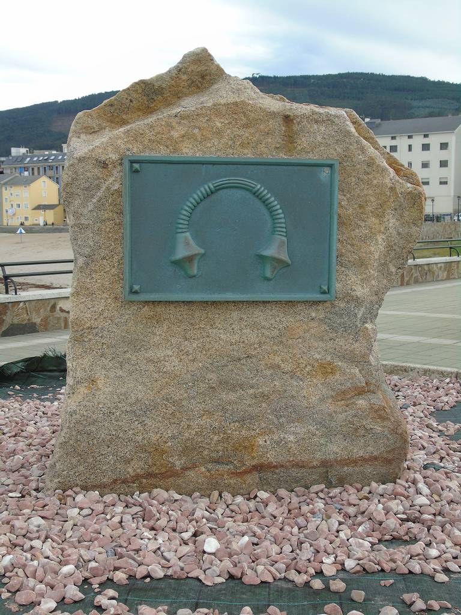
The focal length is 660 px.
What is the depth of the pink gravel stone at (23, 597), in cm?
252.9
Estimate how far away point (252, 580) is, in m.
2.648
